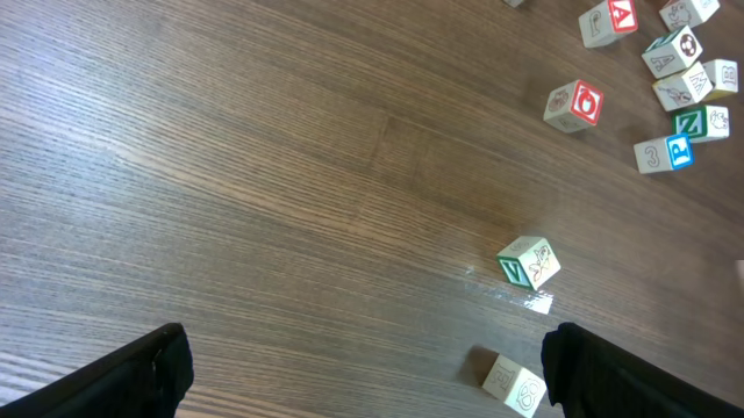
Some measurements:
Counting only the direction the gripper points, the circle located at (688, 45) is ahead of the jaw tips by 310 mm.
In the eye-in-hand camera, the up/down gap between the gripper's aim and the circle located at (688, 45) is 57 mm up.
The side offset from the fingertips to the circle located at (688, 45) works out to 295 mm right.
